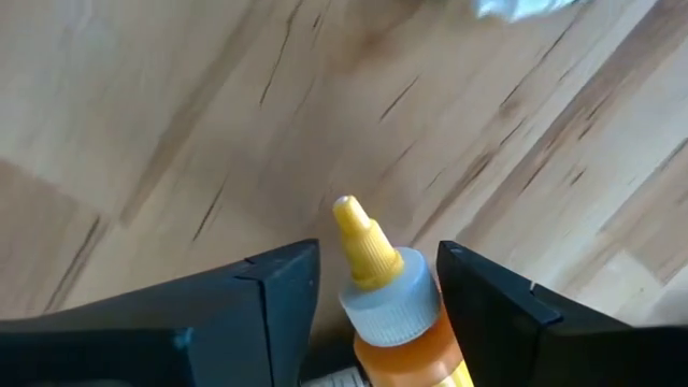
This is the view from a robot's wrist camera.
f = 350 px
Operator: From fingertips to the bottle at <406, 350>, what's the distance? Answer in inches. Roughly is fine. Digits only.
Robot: 1
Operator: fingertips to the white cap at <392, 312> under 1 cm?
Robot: Nope.
